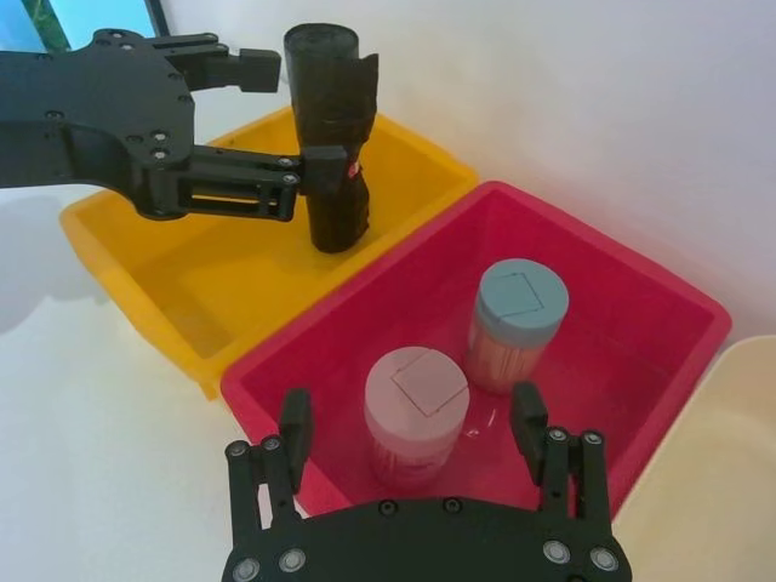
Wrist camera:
Question: Estimate the pink-lidded jar at (416,392)'s real width, not how big it looks in the image. Report lengths in cm.
Answer: Roughly 4.7 cm.

Question: Give the 3D distance separating the red bin at (680,326) and the roll at (326,85). Report lengths in cm.
Answer: Somewhere around 26.4 cm.

Question: how far the pink-lidded jar at (416,392) from the blue-lidded jar at (518,304)
Report lengths in cm.
Answer: They're about 7.9 cm apart.

